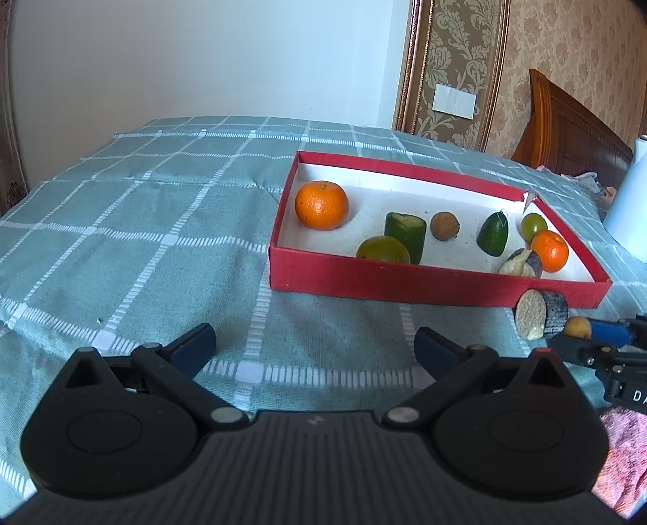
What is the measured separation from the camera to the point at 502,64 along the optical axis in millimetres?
740

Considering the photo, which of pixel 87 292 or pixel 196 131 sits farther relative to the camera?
pixel 196 131

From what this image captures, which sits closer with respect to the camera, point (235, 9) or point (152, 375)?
point (152, 375)

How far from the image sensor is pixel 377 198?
0.308m

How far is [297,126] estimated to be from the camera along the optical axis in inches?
21.88

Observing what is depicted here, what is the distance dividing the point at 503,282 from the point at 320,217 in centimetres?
14.3

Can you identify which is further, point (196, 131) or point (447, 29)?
point (447, 29)

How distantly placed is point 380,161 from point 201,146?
0.893 ft

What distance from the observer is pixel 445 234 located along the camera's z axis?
24.7 centimetres

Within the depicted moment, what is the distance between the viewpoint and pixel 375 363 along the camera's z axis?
0.151 meters

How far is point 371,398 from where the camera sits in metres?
0.134

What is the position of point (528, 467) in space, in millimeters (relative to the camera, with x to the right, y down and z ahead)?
(40, 40, 35)

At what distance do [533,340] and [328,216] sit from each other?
18.2 centimetres

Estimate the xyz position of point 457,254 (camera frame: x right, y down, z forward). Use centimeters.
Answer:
(12.4, -0.1, 24.3)

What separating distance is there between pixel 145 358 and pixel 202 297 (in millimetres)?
97

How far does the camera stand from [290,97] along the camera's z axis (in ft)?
2.557

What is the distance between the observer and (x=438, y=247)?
0.246 meters
